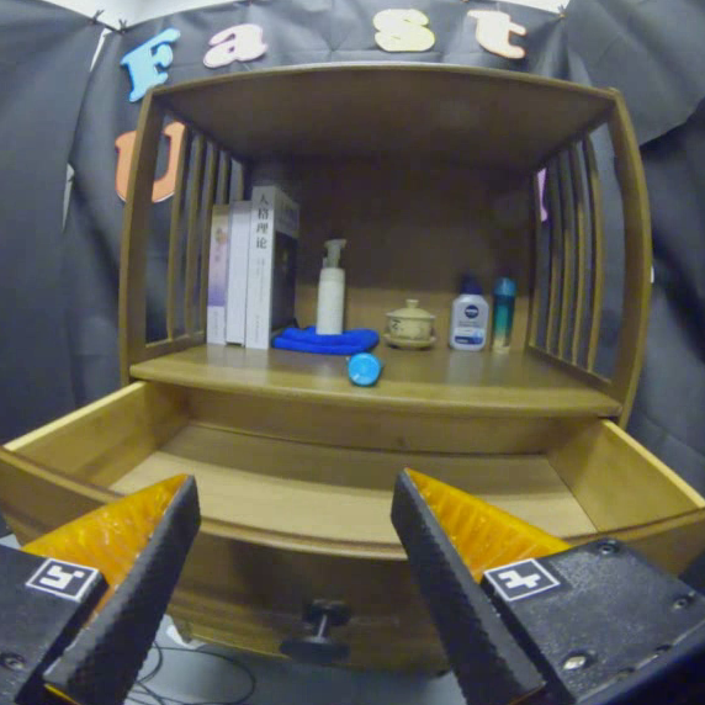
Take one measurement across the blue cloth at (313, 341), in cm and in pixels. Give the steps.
Actual size ≈ 15.6 cm
Endpoints: (273, 341), (377, 341)
Size in the image = 377 - 273 = 104 px
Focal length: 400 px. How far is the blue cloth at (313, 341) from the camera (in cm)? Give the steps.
Distance = focal length × actual size / size in the image = 400 × 15.6 / 104 = 60.0 cm
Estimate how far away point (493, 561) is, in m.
0.08
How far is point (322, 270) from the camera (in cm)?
66.4
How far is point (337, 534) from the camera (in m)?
0.30
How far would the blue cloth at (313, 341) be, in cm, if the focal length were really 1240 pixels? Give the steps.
Distance = focal length × actual size / size in the image = 1240 × 15.6 / 104 = 186.0 cm
